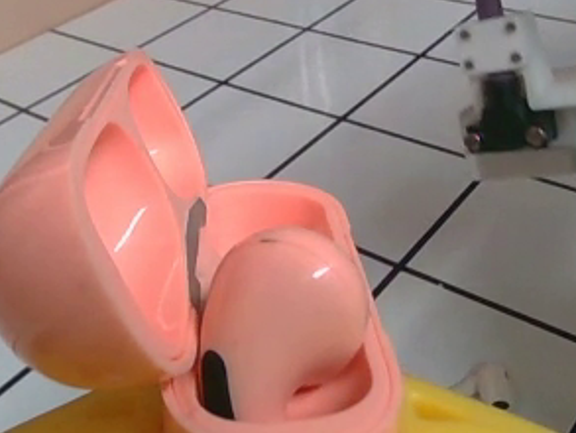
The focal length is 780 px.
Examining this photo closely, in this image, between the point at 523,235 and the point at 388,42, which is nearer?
the point at 523,235

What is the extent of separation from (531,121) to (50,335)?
19.5 centimetres

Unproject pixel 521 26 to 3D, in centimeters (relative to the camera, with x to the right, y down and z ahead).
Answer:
(6.7, -5.4, 22.0)

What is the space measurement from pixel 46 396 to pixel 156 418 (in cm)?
27.5

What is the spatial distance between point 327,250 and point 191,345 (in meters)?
0.015

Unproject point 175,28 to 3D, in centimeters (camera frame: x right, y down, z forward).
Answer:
(-9.2, -15.4, 62.4)

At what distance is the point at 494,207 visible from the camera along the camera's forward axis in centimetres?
40.6

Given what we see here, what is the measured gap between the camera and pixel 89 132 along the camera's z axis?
69 millimetres

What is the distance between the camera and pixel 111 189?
2.88 inches

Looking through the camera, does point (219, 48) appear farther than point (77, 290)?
Yes

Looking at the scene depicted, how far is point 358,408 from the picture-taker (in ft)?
0.220

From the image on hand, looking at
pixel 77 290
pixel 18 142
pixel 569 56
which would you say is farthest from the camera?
pixel 569 56

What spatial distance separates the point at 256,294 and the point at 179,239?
0.016 metres

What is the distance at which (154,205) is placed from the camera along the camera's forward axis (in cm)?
8.0

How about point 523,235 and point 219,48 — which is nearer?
point 523,235

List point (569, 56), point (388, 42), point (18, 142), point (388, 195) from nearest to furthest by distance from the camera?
point (388, 195)
point (18, 142)
point (569, 56)
point (388, 42)

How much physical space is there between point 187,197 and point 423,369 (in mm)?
249

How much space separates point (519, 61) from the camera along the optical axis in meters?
0.223

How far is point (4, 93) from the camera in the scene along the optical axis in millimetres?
554

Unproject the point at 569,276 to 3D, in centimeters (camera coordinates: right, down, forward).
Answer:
(12.7, 2.6, 36.3)

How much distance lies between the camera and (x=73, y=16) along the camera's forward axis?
2.165 ft

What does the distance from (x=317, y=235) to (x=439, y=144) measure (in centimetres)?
39.7

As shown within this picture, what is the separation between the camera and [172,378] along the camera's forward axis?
68 mm
